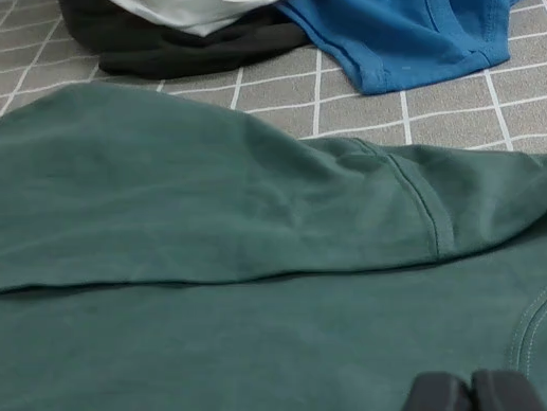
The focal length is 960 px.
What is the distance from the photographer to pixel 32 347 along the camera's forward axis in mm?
426

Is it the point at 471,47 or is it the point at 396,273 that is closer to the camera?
the point at 396,273

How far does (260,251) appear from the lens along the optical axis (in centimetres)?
44.1

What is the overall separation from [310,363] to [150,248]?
0.12 meters

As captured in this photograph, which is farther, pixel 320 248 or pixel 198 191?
pixel 198 191

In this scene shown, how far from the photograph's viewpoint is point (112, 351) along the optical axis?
41.1 centimetres

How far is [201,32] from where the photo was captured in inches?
24.19

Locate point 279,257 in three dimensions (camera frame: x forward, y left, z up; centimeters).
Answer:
(43.5, -0.3, -2.3)

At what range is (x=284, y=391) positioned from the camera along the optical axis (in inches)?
14.43

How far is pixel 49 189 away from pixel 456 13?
0.833 ft

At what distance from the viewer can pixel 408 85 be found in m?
0.54

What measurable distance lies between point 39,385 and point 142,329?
0.04 m

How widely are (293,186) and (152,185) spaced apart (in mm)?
78

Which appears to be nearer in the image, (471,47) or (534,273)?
(534,273)

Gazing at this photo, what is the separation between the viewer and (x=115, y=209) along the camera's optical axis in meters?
0.50

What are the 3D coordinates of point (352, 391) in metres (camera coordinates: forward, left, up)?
(0.357, -0.029, -0.069)

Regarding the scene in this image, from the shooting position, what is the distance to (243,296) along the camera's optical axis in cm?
42.1

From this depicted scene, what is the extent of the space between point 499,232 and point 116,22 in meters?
0.34

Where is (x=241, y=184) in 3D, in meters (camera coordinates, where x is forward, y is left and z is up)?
(0.495, 0.016, 0.010)

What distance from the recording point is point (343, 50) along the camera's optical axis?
0.59 meters

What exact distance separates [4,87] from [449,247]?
1.241ft
